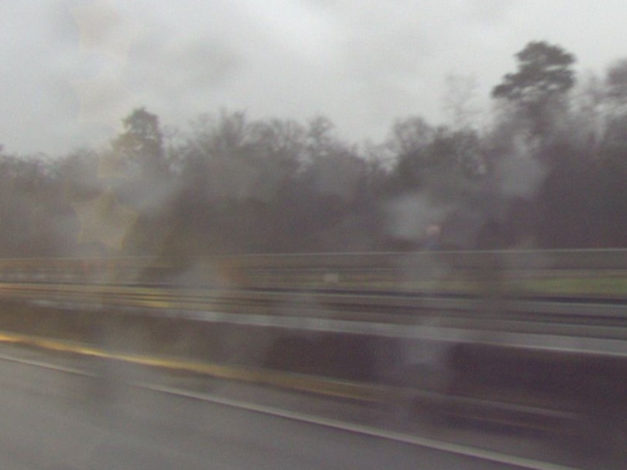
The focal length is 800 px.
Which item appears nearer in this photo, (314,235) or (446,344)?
(446,344)

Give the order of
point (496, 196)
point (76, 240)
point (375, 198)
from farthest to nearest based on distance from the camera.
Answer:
1. point (76, 240)
2. point (496, 196)
3. point (375, 198)

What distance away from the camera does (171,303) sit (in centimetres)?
1336

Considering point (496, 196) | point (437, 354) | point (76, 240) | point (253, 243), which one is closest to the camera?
point (437, 354)

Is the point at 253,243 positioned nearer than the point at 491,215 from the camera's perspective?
No

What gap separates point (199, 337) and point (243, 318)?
30.1 inches

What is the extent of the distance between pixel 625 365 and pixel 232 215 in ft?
172

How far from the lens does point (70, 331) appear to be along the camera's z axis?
49.8ft

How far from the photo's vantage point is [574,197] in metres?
46.5

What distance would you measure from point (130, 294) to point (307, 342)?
3.97m

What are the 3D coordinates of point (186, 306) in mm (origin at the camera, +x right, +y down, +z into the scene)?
(-1867, 1059, 12777)

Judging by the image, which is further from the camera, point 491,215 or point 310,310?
point 491,215

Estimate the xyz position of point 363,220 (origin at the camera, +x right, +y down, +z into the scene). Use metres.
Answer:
(3.75, -1.01, 58.95)

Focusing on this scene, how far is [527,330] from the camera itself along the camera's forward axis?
300 inches

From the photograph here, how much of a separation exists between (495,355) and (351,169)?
5992cm

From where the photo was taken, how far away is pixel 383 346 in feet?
34.6

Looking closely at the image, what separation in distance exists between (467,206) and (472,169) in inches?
102

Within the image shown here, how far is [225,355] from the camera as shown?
10563 mm

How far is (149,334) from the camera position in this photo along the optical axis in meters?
13.5

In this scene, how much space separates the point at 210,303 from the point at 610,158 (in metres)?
40.8

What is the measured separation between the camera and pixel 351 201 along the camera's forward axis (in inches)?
2710

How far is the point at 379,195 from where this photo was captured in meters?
54.5

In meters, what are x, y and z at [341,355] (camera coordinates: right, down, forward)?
(0.35, 1.37, 9.42)
